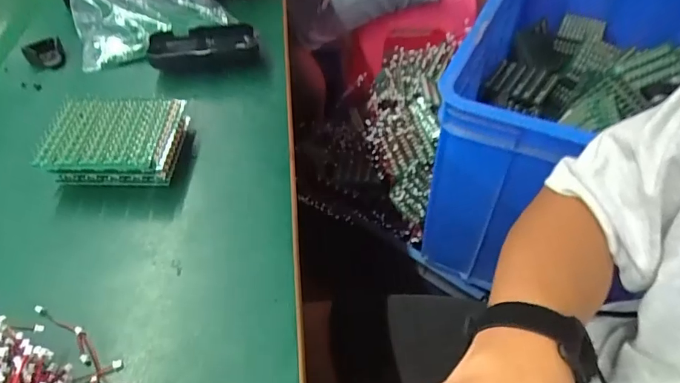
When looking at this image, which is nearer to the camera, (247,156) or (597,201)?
(597,201)

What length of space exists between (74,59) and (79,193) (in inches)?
8.09

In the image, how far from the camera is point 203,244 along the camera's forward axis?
332mm

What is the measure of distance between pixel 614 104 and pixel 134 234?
575 mm

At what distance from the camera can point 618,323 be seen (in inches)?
15.75

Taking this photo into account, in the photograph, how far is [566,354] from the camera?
0.781 feet

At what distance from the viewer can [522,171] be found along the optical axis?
54.8 cm

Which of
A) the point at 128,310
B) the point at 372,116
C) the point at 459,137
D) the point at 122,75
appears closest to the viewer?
the point at 128,310

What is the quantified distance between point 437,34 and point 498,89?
26.13 inches

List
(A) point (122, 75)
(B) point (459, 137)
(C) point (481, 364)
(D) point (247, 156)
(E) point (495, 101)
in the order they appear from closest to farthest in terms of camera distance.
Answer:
(C) point (481, 364) < (D) point (247, 156) < (A) point (122, 75) < (B) point (459, 137) < (E) point (495, 101)

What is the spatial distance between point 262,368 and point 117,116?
0.776ft

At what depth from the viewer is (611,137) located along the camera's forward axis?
32.2cm

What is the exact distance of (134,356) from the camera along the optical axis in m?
0.28

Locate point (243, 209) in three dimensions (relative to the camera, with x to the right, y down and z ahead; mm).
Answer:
(-74, 14, 353)

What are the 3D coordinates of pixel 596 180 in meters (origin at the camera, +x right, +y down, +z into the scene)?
(0.180, -0.007, 0.324)

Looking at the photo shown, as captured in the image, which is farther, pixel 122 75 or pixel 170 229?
pixel 122 75

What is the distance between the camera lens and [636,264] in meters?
0.31

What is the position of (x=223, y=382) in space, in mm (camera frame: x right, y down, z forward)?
(-68, 111, 269)

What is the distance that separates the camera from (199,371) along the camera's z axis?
272 millimetres

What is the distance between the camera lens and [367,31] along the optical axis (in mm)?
1419

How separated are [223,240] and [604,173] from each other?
27.3cm

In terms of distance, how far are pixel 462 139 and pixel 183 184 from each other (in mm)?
323

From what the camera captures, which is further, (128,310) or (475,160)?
(475,160)
